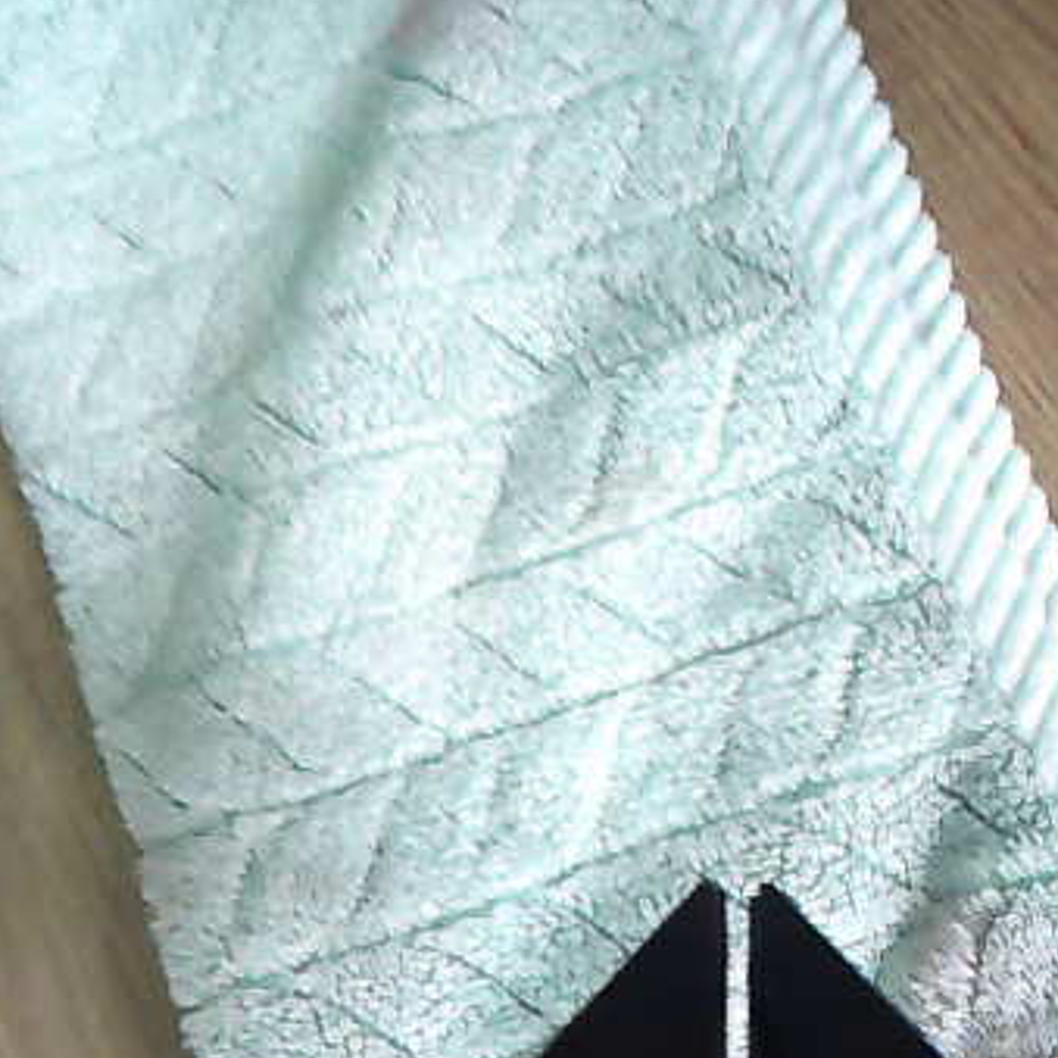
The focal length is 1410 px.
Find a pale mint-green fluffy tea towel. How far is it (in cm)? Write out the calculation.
Pixel: (538, 500)
Edge pixels: (87, 700), (1007, 420)
Size in pixels = √((1007 − 87)² + (700 − 420)²) = 962 px
Real size ≈ 13.8 cm
Depth = focal length × real size ÷ size in pixels = 1410 × 13.8 ÷ 962 = 20.2 cm
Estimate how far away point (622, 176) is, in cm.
20.4
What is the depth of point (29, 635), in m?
0.219
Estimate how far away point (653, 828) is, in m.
0.193
